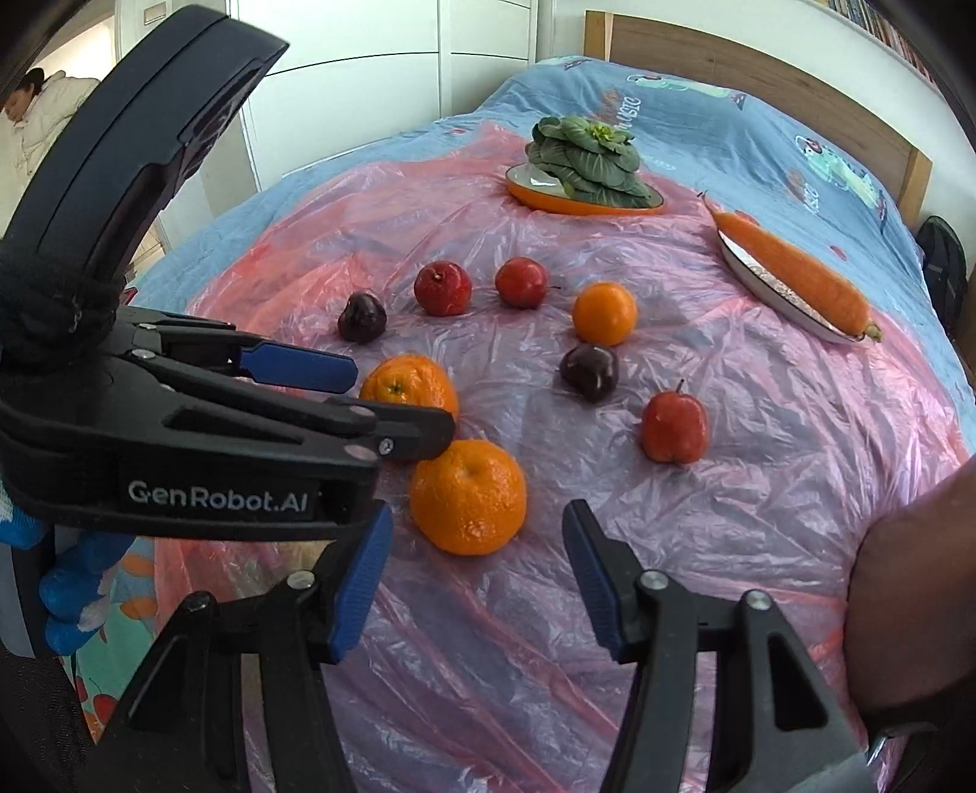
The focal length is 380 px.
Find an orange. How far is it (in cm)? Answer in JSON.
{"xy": [469, 494], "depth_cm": 12.8}
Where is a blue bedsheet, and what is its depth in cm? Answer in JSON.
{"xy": [720, 141], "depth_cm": 58.9}
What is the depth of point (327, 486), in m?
0.069
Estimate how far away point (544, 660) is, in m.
0.108
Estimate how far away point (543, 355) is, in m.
0.198
